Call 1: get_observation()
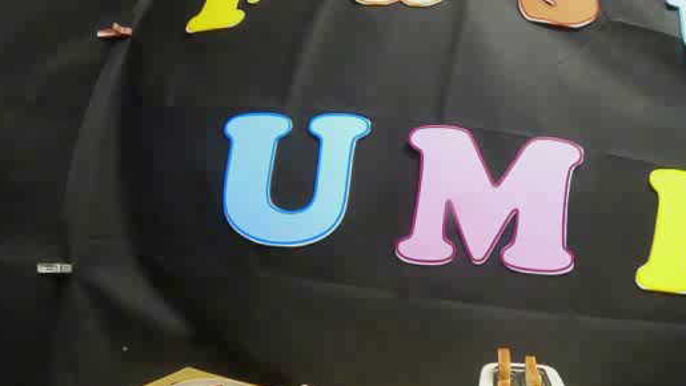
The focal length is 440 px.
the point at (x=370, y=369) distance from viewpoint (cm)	80.5
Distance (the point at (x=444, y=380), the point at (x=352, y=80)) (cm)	73.7
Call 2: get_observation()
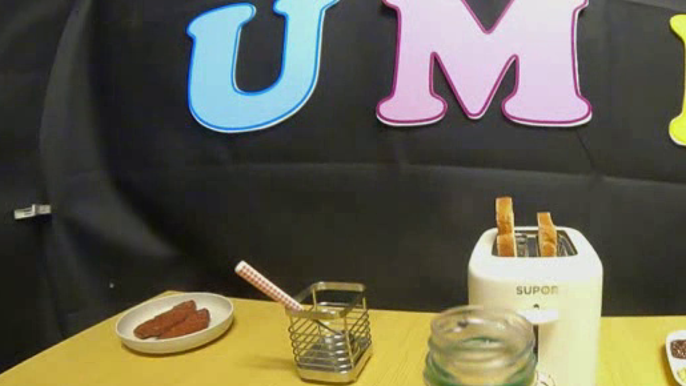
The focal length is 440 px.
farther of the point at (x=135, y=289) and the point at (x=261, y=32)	point at (x=135, y=289)
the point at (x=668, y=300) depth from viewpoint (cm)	55.3
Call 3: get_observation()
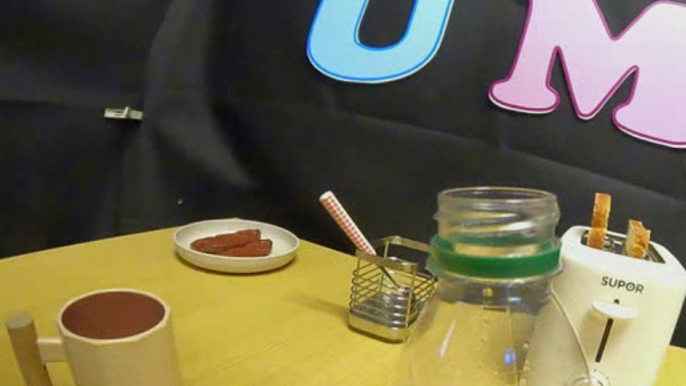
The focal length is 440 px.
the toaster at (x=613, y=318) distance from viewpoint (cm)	26.4
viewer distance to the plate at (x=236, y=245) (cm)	68.0
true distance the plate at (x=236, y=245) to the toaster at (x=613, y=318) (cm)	55.7
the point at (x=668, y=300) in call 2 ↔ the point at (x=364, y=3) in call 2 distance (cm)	79.9
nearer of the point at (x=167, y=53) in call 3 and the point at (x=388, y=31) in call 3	point at (x=388, y=31) in call 3
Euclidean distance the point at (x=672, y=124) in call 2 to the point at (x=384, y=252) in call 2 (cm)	54.0
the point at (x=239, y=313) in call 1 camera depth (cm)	91.9
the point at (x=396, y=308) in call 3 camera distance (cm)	42.9
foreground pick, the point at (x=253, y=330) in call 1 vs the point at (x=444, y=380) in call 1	point at (x=444, y=380) in call 1
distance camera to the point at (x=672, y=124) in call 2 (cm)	55.0
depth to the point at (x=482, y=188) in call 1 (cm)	80.3
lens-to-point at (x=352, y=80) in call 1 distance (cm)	93.3
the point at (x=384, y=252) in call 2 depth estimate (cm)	71.9
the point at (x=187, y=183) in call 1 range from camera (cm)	101.4
